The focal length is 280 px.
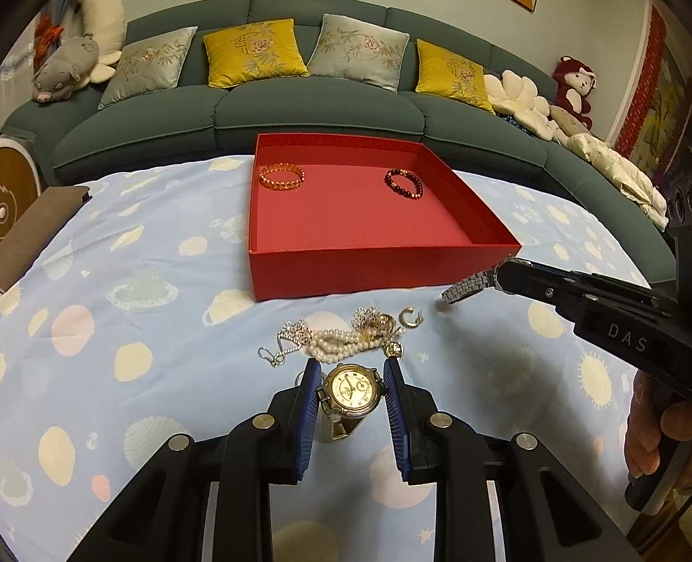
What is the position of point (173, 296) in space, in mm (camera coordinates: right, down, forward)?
(-139, 11, 200)

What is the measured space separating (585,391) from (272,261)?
0.988ft

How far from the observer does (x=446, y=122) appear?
0.89 metres

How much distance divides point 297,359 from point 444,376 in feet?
0.34

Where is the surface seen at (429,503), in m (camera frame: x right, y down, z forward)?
(0.049, 0.130, 0.125)

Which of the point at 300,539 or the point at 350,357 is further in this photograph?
the point at 350,357

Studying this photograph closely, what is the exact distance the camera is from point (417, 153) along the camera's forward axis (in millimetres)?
393

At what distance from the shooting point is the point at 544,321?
24.1 cm

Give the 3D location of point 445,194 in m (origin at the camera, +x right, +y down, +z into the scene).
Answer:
(0.128, -0.113, 0.345)

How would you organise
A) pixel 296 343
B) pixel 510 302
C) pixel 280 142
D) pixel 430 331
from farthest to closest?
pixel 280 142 > pixel 510 302 > pixel 430 331 > pixel 296 343

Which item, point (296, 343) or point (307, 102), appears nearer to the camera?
point (296, 343)

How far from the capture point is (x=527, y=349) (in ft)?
0.70

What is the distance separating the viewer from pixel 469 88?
1.06m

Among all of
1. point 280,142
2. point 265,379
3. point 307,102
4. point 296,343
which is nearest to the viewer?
point 265,379

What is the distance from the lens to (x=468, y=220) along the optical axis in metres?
0.31

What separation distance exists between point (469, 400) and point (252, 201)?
231 mm

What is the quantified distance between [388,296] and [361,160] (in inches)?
9.52

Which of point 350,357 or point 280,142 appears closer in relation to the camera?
point 350,357

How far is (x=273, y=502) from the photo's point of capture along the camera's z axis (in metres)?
0.12

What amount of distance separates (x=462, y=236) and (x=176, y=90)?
1133 millimetres

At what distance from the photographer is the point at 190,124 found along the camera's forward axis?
0.69 metres

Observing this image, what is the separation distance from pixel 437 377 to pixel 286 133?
33.2cm

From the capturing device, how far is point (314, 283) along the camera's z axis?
0.682 feet
